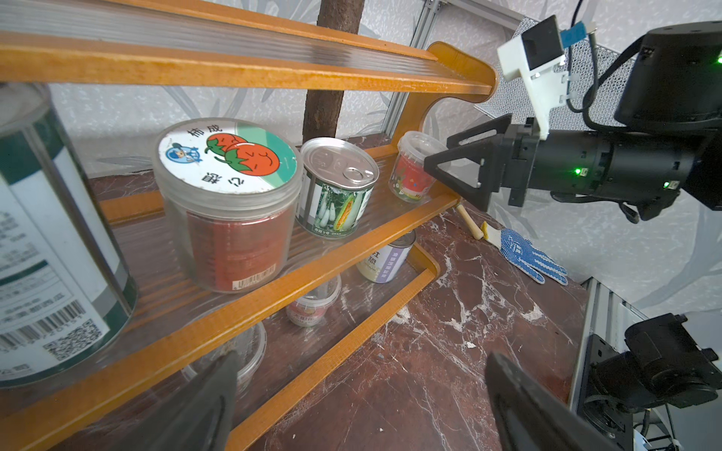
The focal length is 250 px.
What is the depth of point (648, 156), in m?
0.209
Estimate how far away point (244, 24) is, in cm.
17.3
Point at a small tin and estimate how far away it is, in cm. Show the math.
Position in the image: (339, 168)
Endpoints: (333, 238), (341, 140)
Size in pixels = sqrt((341 - 333)^2 + (238 - 140)^2) = 98 px
Real size ≈ 9.4 cm
Depth = focal length * real size / size in pixels = 250 * 9.4 / 98 = 24.0 cm
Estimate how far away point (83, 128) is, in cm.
38.8
